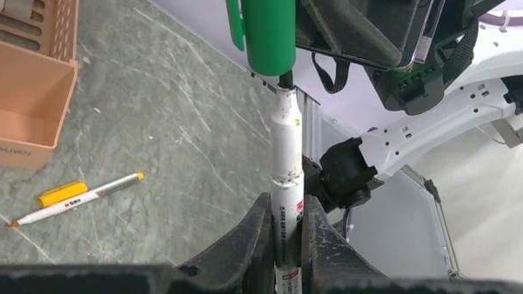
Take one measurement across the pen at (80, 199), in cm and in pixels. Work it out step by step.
Real size ≈ 13.4 cm
Edges: (11, 226), (144, 175)
Size in the image = sqrt((144 - 11)^2 + (226 - 175)^2) = 142 px
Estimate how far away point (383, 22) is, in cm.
13.0
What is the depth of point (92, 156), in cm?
40.4
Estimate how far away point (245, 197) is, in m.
0.54
